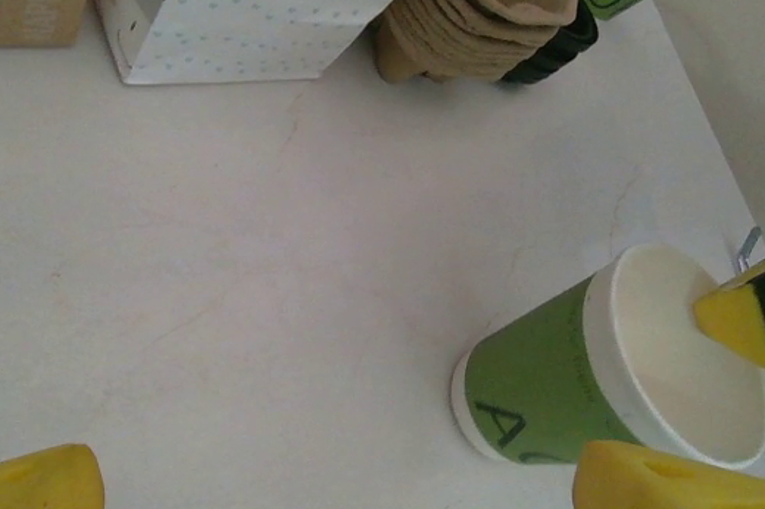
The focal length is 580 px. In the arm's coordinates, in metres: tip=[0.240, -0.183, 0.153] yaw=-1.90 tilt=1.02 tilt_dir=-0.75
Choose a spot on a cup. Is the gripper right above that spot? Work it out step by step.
Cup: pixel (609, 362)
Spot straight below the gripper: (116, 505)
Error right in the image ≈ 0.139 m
Error up in the image ≈ 0.045 m
Image right, in the arm's axes = (cos(yaw), sin(yaw)) = (cos(-1.90), sin(-1.90)) = (-0.323, -0.946)
Image up, in the arm's axes = (-sin(yaw), cos(yaw)) = (0.946, -0.323)
Move = error right * image right + error up * image up = 0.139 * (-0.323, -0.946) + 0.045 * (0.946, -0.323) = (-0.002, -0.146) m
Goal = tip + move = (0.240, -0.183) + (-0.002, -0.146) = (0.238, -0.329) m
Distance to move = sqrt((-0.002)^2 + (-0.146)^2) = 0.146 m
Lined up (within 0.02 m)? 0.146 >= 0.02, so no
